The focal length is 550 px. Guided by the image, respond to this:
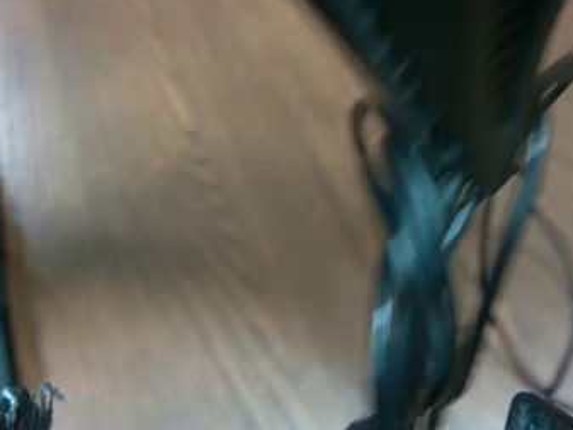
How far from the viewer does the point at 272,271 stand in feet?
1.50

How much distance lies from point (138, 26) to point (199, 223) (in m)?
0.29

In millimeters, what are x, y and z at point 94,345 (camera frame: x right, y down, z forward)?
(-156, 106, 446)

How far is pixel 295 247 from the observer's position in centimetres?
46.4

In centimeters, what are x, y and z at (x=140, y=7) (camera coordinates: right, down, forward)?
(-17.5, -24.7, 65.5)

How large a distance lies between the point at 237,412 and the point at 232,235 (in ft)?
0.49

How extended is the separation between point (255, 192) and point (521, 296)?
234 mm

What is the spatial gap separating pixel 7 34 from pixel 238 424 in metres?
0.55

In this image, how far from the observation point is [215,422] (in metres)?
0.40

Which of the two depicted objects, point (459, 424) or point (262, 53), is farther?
point (262, 53)

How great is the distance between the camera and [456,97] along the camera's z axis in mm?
115

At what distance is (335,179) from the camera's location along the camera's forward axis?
19.38 inches

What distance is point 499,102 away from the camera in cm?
12.6

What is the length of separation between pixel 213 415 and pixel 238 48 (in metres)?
0.38

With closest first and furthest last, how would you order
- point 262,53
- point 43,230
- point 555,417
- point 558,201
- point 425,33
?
point 555,417
point 425,33
point 558,201
point 43,230
point 262,53

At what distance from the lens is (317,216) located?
47.6 cm

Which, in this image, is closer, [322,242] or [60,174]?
[322,242]

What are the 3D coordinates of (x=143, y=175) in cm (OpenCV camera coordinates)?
(-13.7, -3.7, 52.6)

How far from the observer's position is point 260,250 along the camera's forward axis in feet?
1.53

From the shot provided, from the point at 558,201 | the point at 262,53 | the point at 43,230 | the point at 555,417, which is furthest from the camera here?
the point at 262,53

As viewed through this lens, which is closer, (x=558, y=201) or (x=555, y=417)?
(x=555, y=417)

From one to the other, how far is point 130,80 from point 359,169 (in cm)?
27.6

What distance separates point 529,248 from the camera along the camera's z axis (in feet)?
1.42
